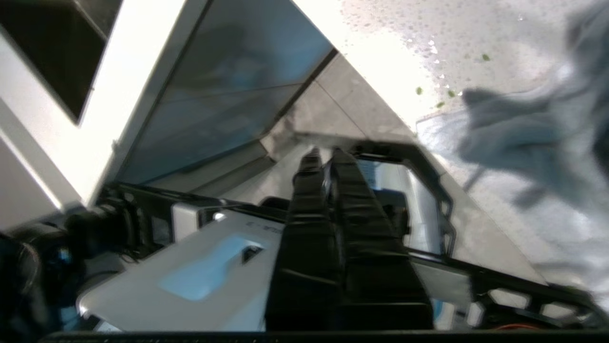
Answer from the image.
distance camera to point <462, 33>: 29.4 centimeters
more distant: the grey cloth at <523, 138> or point <456, 283>: point <456, 283>
est. distance the grey cloth at <523, 138> to point <512, 147>: 1.2 centimeters
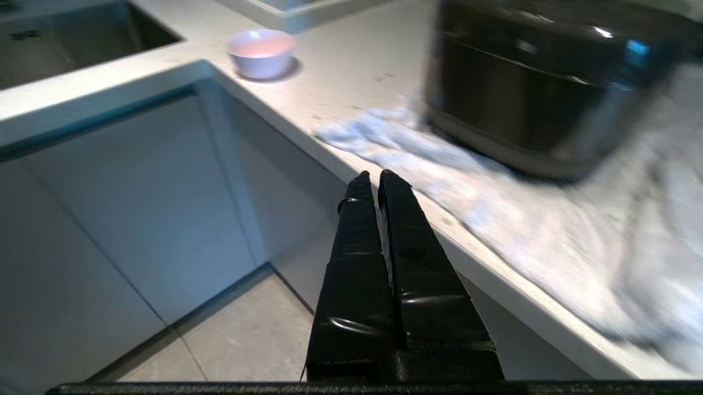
distance camera to the cooker at <549, 82>: 31.9 centimeters
more distant: point <643, 231> or point <99, 359>: point <99, 359>
est. distance the cooker at <549, 82> to point <302, 283>: 85.3 centimeters
